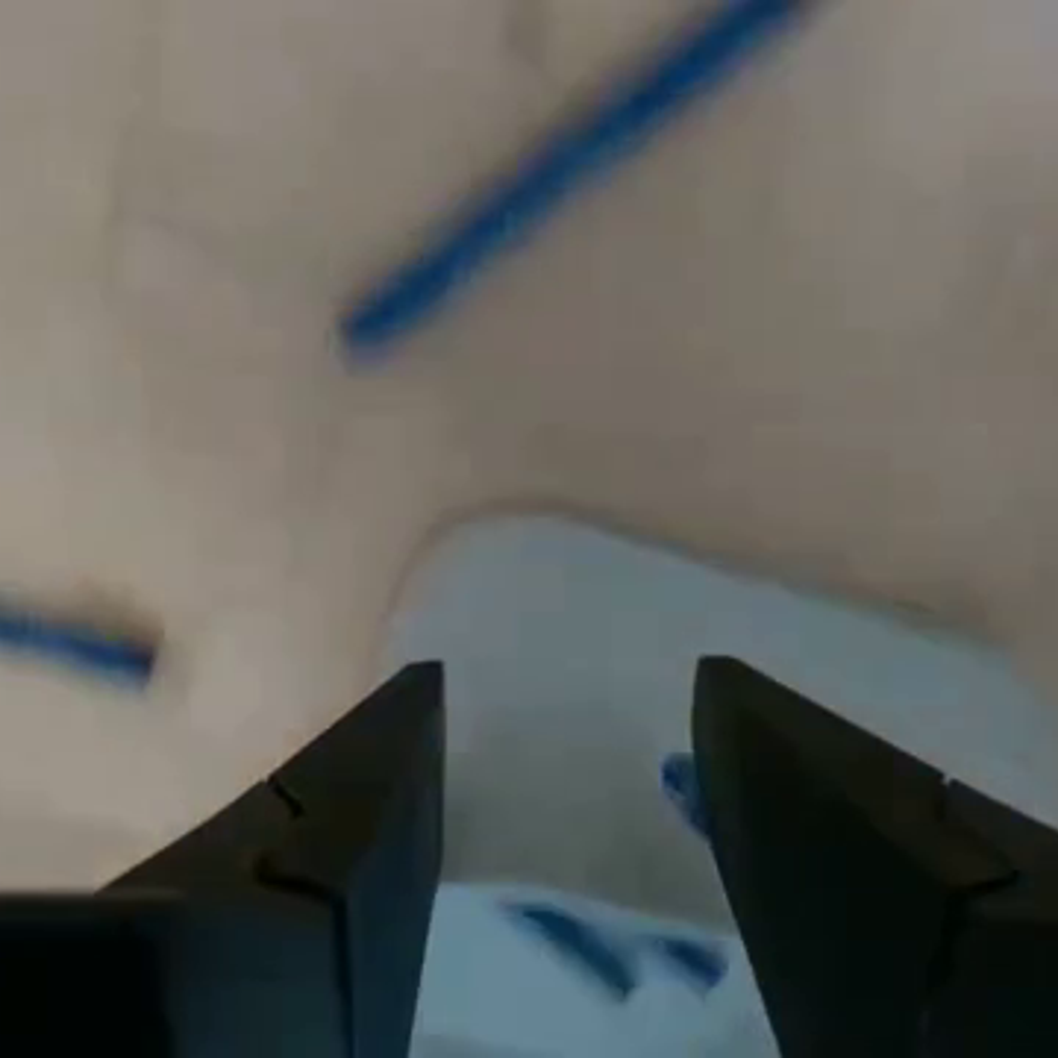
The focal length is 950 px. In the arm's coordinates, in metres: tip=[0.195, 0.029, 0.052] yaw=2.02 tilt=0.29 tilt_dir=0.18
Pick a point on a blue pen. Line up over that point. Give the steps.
Blue pen: pixel (695, 63)
Spot straight below the gripper: (568, 421)
Error right in the image ≈ 0.014 m
Error up in the image ≈ 0.054 m
Image right, in the arm's axes = (cos(yaw), sin(yaw)) = (cos(2.02), sin(2.02)) = (-0.434, 0.901)
Image up, in the arm's axes = (-sin(yaw), cos(yaw)) = (-0.901, -0.434)
Move = error right × image right + error up × image up = 0.014 × (-0.434, 0.901) + 0.054 × (-0.901, -0.434) = (-0.055, -0.011) m
Goal = tip + move = (0.195, 0.029) + (-0.055, -0.011) = (0.140, 0.018) m
Distance to move = √((-0.055)² + (-0.011)²) = 0.056 m
Lined up before the move (within 0.02 m)? 0.056 ≥ 0.02, so no
